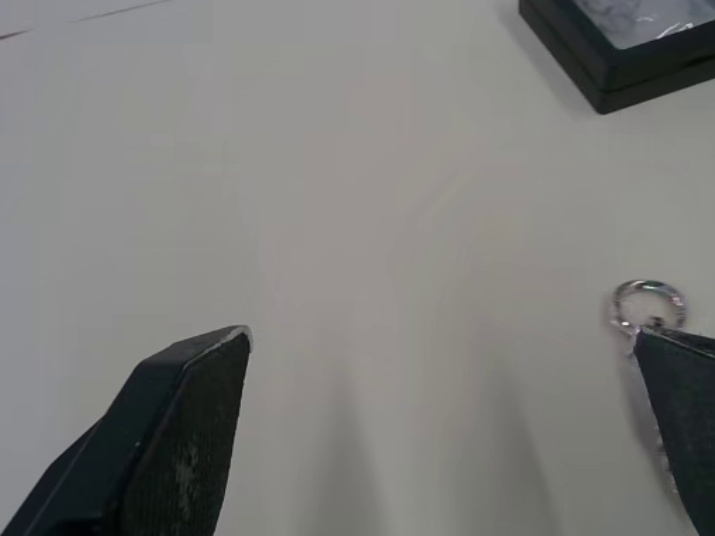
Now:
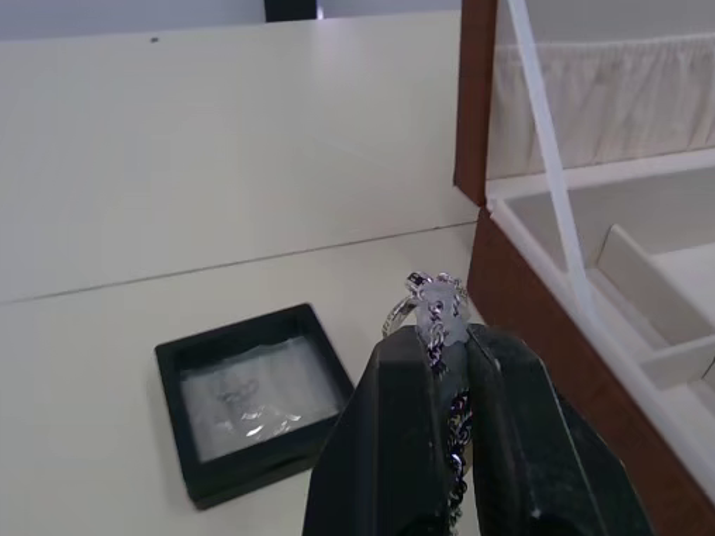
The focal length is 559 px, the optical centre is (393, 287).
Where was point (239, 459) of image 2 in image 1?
[661, 47]
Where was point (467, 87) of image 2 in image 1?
out of view
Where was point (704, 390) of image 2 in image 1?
out of view
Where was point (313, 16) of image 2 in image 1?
out of view
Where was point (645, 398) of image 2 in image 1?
out of view
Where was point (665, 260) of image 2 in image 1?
out of view
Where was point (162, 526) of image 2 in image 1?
[578, 119]
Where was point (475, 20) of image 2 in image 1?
out of view
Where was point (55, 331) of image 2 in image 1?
out of view
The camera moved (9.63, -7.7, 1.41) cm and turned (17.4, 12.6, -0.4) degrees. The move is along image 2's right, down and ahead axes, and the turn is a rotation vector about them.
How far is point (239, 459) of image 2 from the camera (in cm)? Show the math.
In image 1: (661, 47)
Lens distortion: small
Without the rotation = (661, 47) rotated by (-17.4, -12.6, 0.4) degrees = (509, 241)
Shift in x = 509 - 239 = 270 px
Pixels from centre = 509 - 393 = 116 px
Depth = (focal length · move right - pixels from centre · move ahead) / shift = (559 · 9.63 - 116 · 1.41) / 270 = (5383.17 - 163.56) / 270 = 5219.61 / 270 = 19.3 cm
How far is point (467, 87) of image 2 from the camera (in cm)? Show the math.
In image 1: out of view, so can't triangulate
Estimated depth ≈ 23.1 cm
